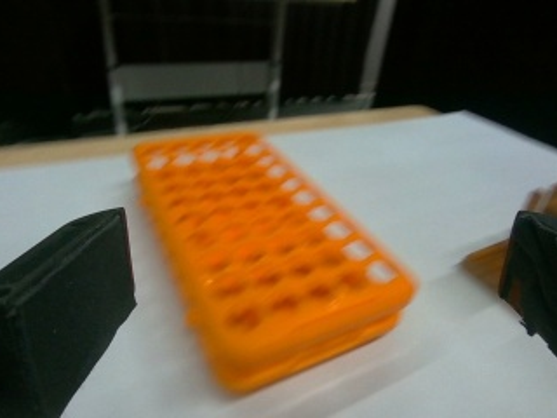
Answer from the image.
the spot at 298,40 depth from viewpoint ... 2.293 meters.
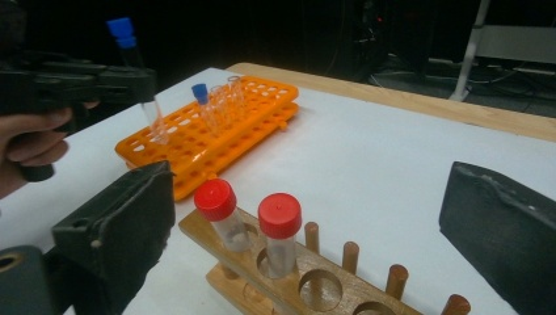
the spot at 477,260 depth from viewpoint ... 0.074 meters.
